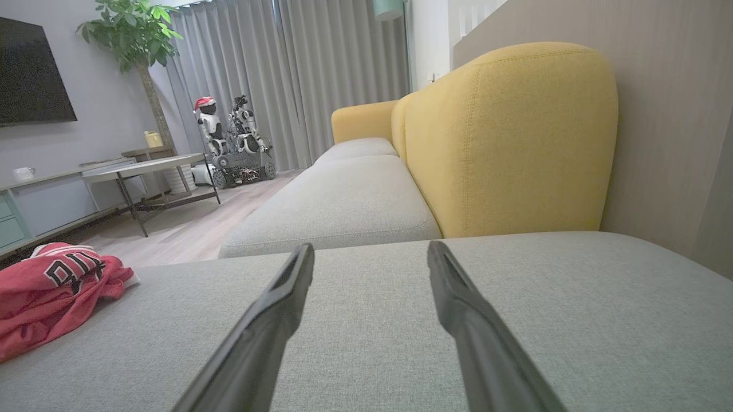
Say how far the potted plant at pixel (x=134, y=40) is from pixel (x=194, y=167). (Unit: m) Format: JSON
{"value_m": 1.31}
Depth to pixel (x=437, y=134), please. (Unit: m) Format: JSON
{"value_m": 0.68}
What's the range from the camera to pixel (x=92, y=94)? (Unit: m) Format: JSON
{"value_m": 2.42}
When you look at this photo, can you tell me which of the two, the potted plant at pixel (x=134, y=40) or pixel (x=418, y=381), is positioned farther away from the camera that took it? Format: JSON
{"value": "potted plant at pixel (x=134, y=40)"}
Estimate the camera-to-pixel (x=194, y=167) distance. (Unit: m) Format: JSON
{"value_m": 3.32}
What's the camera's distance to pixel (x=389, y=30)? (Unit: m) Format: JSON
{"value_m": 3.23}
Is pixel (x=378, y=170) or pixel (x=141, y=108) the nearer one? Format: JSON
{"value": "pixel (x=378, y=170)"}
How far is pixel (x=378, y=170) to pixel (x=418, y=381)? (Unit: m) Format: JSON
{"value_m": 0.98}
